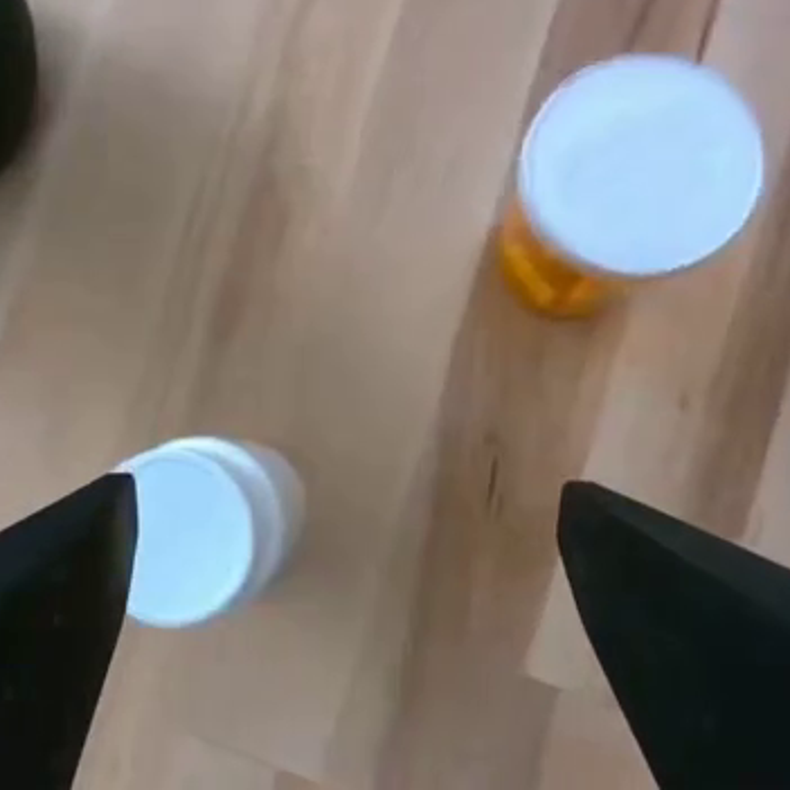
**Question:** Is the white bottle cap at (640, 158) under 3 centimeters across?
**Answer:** nope

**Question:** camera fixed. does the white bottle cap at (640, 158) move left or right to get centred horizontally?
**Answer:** left

